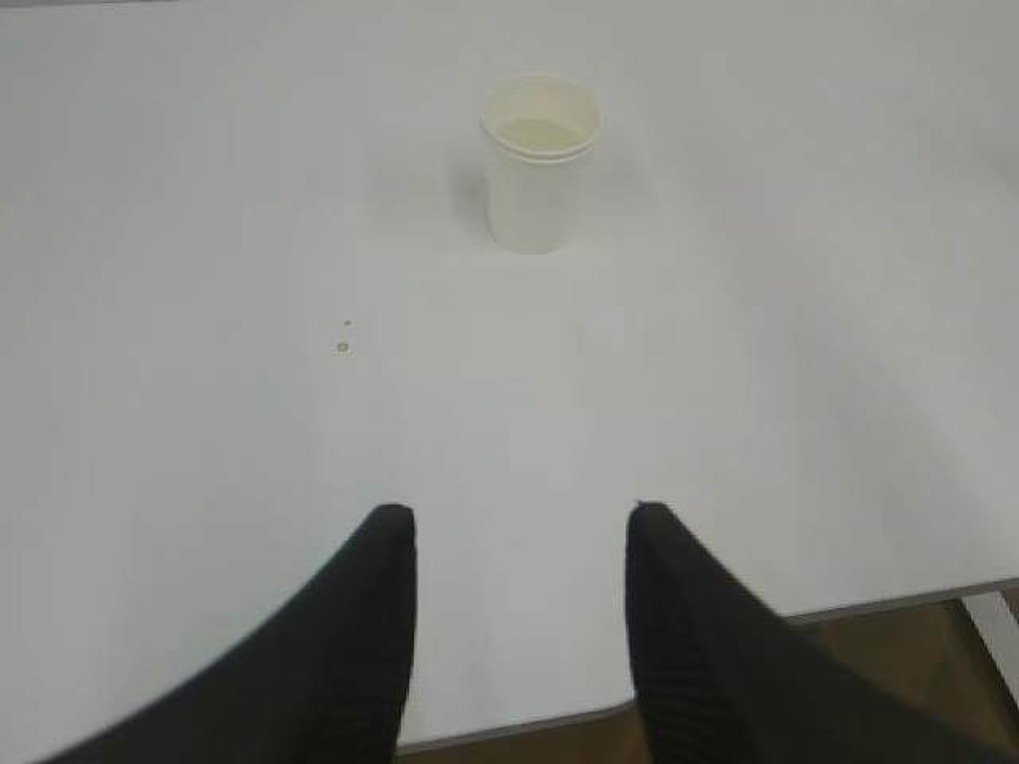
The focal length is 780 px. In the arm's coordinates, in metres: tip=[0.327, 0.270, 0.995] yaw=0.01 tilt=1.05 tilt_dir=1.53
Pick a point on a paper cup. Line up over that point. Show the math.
Paper cup: at (538, 166)
Going straight down, the gripper lands: below the picture
Offset right in the picture ~ 0.025 m
Offset up in the picture ~ 0.300 m
Picture right, in the arm's axes = (cos(yaw), sin(yaw)) = (cos(0.01), sin(0.01)) = (1.000, 0.010)
Picture up, in the arm's axes = (-sin(yaw), cos(yaw)) = (-0.010, 1.000)
Move = offset right * picture right + offset up * picture up = 0.025 * (1.000, 0.010) + 0.300 * (-0.010, 1.000) = (0.022, 0.300) m
Goal = tip + move = (0.327, 0.270) + (0.022, 0.300) = (0.349, 0.570) m
Length of the move = sqrt(0.022**2 + 0.300**2) = 0.301 m
Lined up before the move (within 0.02 m)? 0.301 >= 0.02, so no
